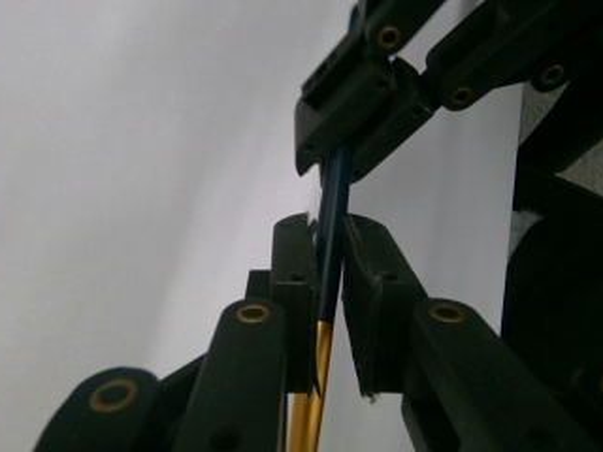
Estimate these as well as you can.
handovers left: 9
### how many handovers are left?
9 handovers

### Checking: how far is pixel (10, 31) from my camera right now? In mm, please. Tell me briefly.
Looks like 214 millimetres.

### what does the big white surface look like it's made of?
Paper or smooth white board

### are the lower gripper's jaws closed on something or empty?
They're closed around a slim two-tone stick.

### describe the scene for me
Two black jointed grippers are holding the same slim stick, which is dark blue with a gold section. One gripper reaches in from the bottom and the other from the upper right. Behind them is a plain white surface, with dark shapes and a bit of grey along the right side.

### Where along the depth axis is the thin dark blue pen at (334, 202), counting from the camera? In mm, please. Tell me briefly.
Estimated at 98 millimetres.

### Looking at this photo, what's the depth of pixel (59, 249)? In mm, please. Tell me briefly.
That's 184 millimetres.

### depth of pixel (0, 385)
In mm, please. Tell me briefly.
Approximately 163 millimetres.

